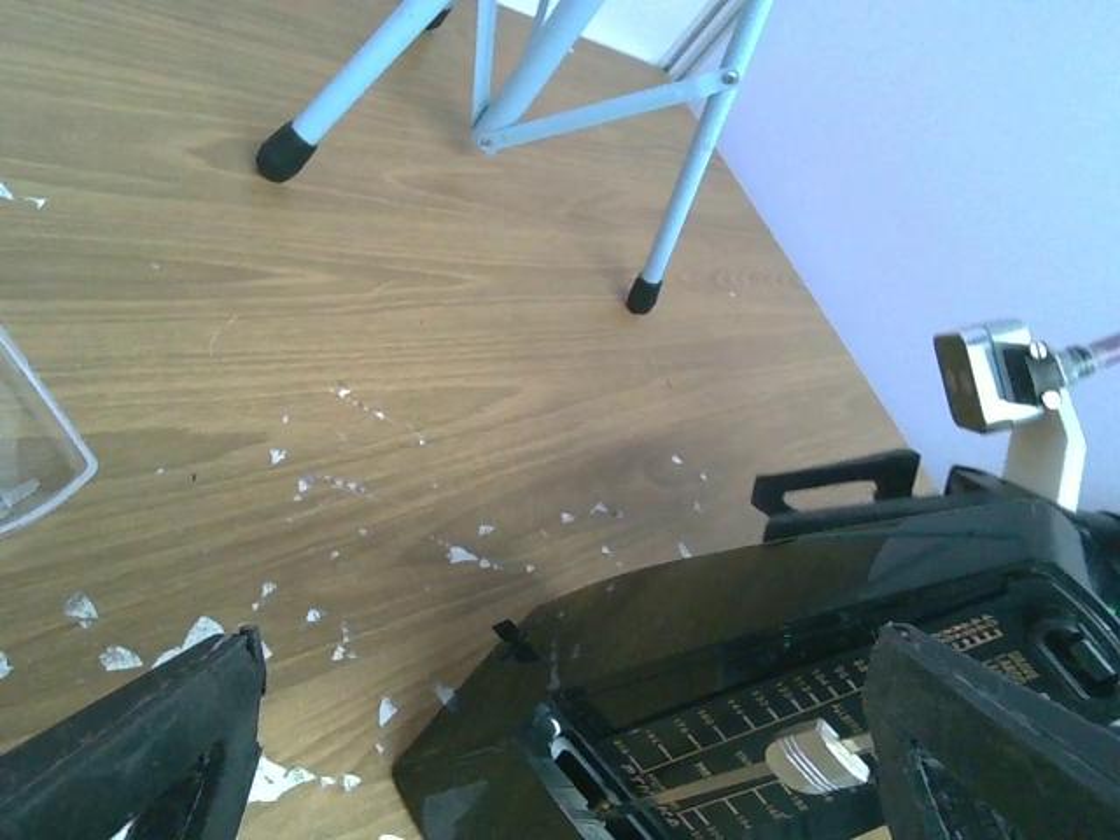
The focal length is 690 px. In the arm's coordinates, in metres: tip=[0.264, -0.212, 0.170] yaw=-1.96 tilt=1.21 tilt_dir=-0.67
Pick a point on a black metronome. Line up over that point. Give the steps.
Black metronome: at (770, 700)
Going straight down, the gripper lands at: (237, 828)
Gap right in the picture ≈ 0.085 m
Gap up in the picture ≈ 0.019 m
Picture right, in the arm's axes = (cos(yaw), sin(yaw)) = (cos(-1.96), sin(-1.96)) = (-0.379, -0.925)
Picture up, in the arm's axes = (-sin(yaw), cos(yaw)) = (0.925, -0.379)
Move = gap right * picture right + gap up * picture up = 0.085 * (-0.379, -0.925) + 0.019 * (0.925, -0.379) = (-0.015, -0.086) m
Goal = tip + move = (0.264, -0.212) + (-0.015, -0.086) = (0.249, -0.298) m
Distance to move = sqrt((-0.015)^2 + (-0.086)^2) = 0.087 m
Lined up before the move (within 0.02 m)? 0.087 >= 0.02, so no
